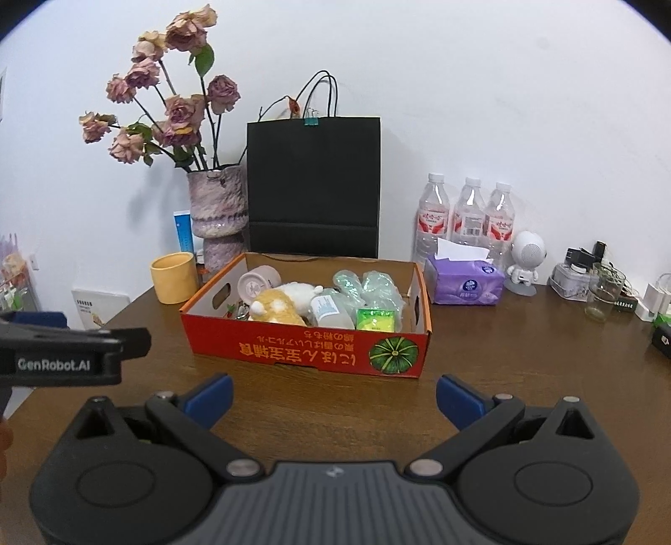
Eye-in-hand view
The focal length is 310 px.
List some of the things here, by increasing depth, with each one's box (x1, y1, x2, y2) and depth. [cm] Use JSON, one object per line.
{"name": "pink dried flower", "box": [125, 58, 160, 88], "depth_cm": 33.5}
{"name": "pink dried flower", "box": [106, 74, 136, 104], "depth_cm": 39.3}
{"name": "red cardboard box", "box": [180, 253, 431, 378], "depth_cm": 39.8}
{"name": "green packet", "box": [356, 308, 396, 332], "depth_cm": 40.8}
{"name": "plush toy", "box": [249, 288, 306, 326], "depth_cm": 41.7}
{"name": "pink dried flower", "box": [207, 75, 240, 115], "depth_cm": 42.7}
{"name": "pink dried flower", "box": [109, 129, 144, 164], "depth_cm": 43.1}
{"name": "plush toy", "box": [277, 282, 324, 317], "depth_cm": 46.0}
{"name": "purple tissue pack", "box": [424, 256, 505, 305], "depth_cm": 53.2}
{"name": "yellow mug", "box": [150, 252, 198, 304], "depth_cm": 54.1}
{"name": "black paper bag", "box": [247, 117, 380, 258], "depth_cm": 54.6}
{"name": "white astronaut figurine", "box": [505, 231, 546, 296], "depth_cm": 56.1}
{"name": "clear plastic bottle", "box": [484, 183, 515, 265], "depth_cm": 56.1}
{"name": "clear plastic bottle", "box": [450, 177, 486, 246], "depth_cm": 58.2}
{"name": "clear plastic bottle", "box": [414, 173, 450, 268], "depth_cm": 58.7}
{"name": "stone flower vase", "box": [187, 165, 249, 272], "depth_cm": 60.0}
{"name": "blue white tube", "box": [174, 210, 195, 254], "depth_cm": 65.0}

